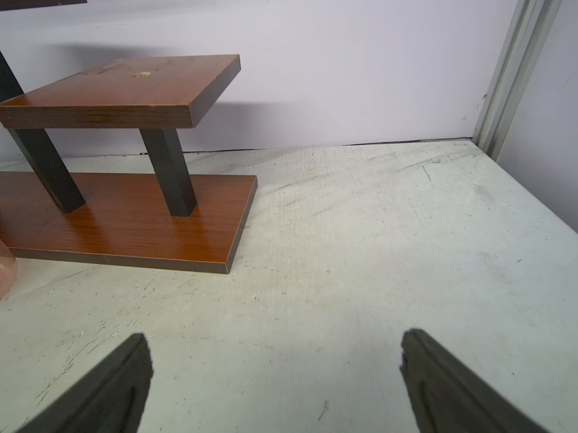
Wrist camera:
the tiered wooden stand @ x=113, y=209 left/right of gripper: left
depth to the tiered wooden stand @ x=113, y=209 (centimeters): 35.3
